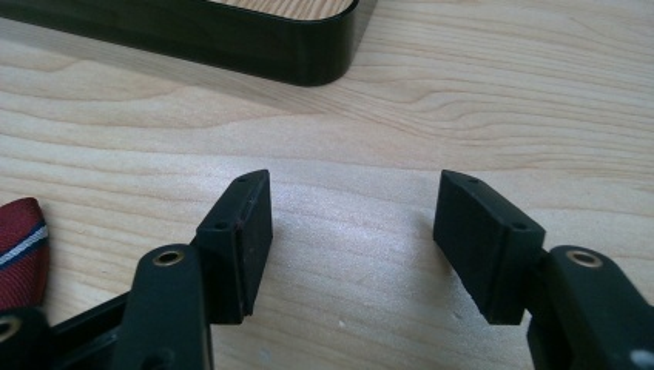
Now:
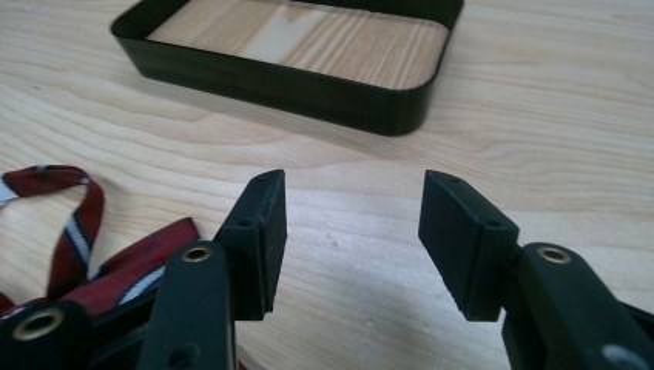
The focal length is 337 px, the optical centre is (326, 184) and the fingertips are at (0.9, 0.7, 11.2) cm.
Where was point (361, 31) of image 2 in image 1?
out of view
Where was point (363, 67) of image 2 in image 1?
[274, 2]
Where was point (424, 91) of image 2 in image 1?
[347, 24]
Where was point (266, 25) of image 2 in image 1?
out of view
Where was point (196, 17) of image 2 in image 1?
out of view
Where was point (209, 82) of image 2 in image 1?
[79, 22]
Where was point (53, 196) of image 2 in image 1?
out of view
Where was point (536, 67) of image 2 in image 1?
[476, 6]
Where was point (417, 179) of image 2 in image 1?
[337, 138]
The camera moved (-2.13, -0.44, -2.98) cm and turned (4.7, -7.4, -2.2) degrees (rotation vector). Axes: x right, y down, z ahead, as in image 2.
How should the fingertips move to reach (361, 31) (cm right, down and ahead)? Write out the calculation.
In image 1: out of view, so can't triangulate
Depth by eye ~ 21.0 cm
Right of the camera = (x - centre x) * depth / focal length = (361 - 326) * 21.0 / 337 = 2.2 cm
Down from the camera = (y - centre y) * depth / focal length = (31 - 184) * 21.0 / 337 = -9.5 cm
Offset = (right, down, depth) - fingertips = (2.2, -9.5, 21.0) - (0.9, 0.7, 11.2) = (1.3, -10.2, 9.8) cm
Would closing now pinch that exact spot? no
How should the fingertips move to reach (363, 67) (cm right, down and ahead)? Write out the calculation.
In image 1: (274, 2)
Lens distortion: small
With the camera's turn undone = (274, 2) rotated by (-4.7, 7.4, 2.2) degrees = (325, 37)
Parallax in x = 325 - 363 = -38 px
Pixels from centre = 325 - 326 = -1 px
Depth = (focal length * move right - pixels from centre * move ahead) / parallax = (337 * (-2.13) - (-1) * (-2.98)) / (-38) = (-717.81 - 2.98) / (-38) = -720.79 / (-38) = 19.0 cm
Right of the camera = (x - centre x) * depth / focal length = (363 - 326) * 19.0 / 337 = 2.1 cm
Down from the camera = (y - centre y) * depth / focal length = (67 - 184) * 19.0 / 337 = -6.6 cm
Offset = (right, down, depth) - fingertips = (2.1, -6.6, 19.0) - (0.9, 0.7, 11.2) = (1.2, -7.3, 7.8) cm
Would closing now pinch that exact spot? no
